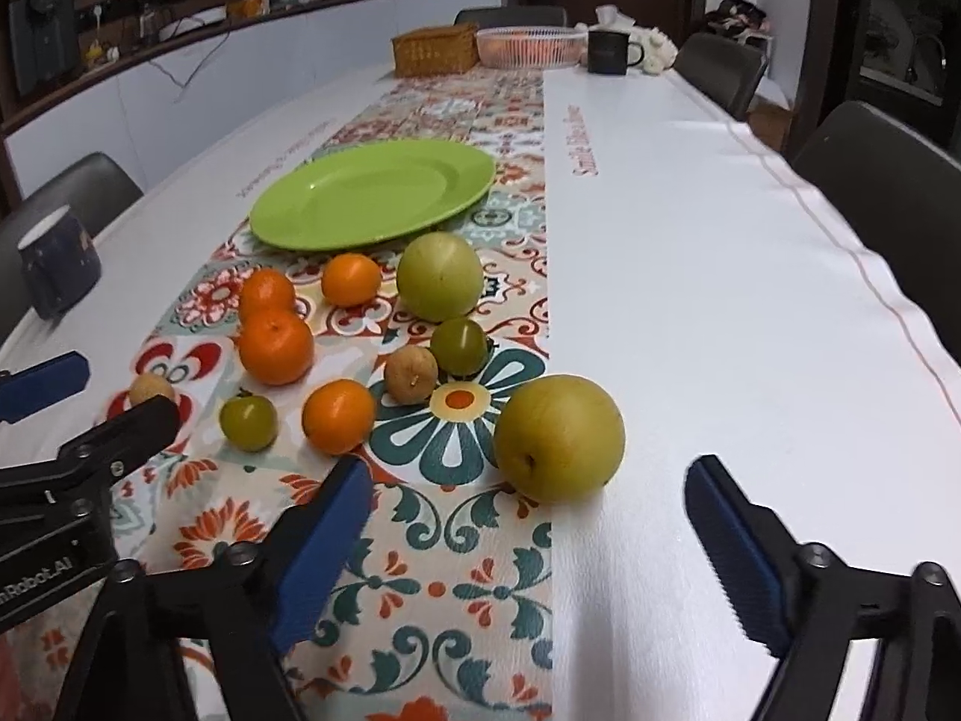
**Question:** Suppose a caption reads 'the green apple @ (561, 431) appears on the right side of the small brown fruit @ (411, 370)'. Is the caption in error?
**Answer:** No

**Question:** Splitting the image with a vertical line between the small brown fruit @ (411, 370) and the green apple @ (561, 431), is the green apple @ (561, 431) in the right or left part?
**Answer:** Right

